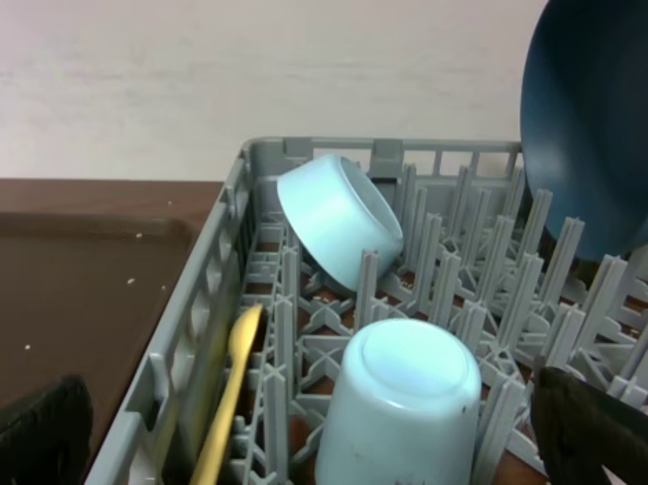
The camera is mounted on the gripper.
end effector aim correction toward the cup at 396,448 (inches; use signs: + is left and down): (-1.4, 2.8)
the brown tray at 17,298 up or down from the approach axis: down
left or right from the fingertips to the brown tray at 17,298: left
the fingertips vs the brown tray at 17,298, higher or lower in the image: lower
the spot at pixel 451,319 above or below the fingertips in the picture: above
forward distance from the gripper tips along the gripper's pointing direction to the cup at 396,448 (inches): 2.1
